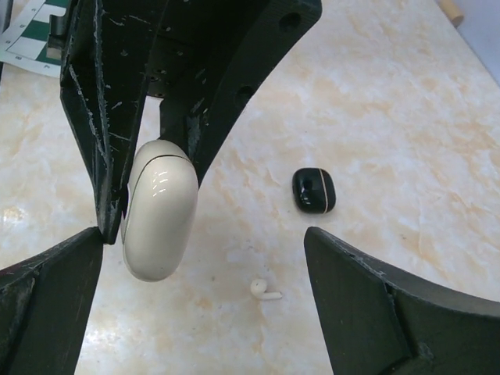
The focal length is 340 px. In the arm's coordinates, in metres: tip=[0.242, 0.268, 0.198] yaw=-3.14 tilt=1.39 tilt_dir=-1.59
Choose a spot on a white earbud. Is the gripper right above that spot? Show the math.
White earbud: at (258, 287)
Where the gripper would land: (179, 312)
Error right in the image ≈ 0.072 m
Error up in the image ≈ 0.022 m
Image right, in the arm's axes = (cos(yaw), sin(yaw)) = (cos(-3.14), sin(-3.14)) = (-1.000, -0.002)
Image up, in the arm's axes = (-sin(yaw), cos(yaw)) = (0.002, -1.000)
Move = error right × image right + error up × image up = 0.072 × (-1.000, -0.002) + 0.022 × (0.002, -1.000) = (-0.072, -0.022) m
Goal = tip + move = (0.242, 0.268) + (-0.072, -0.022) = (0.170, 0.246) m
Distance to move = √((-0.072)² + (-0.022)²) = 0.075 m
Lined up (within 0.02 m)? 0.075 ≥ 0.02, so no
